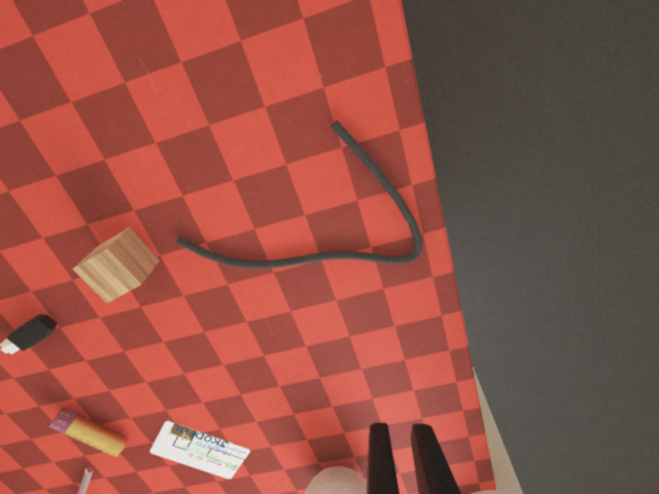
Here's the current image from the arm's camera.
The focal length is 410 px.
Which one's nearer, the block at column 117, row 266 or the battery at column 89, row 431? The block.
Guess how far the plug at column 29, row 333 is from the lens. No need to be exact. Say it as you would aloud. Three hundred fifteen millimetres.
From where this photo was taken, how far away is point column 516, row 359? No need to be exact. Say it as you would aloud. One thousand one hundred twenty-nine millimetres.
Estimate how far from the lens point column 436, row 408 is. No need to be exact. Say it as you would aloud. Three hundred sixty-five millimetres.
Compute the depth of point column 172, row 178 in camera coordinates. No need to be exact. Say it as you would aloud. Two hundred sixty-seven millimetres.
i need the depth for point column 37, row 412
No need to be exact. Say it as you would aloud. Three hundred seventy-eight millimetres.
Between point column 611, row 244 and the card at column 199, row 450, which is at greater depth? Point column 611, row 244.
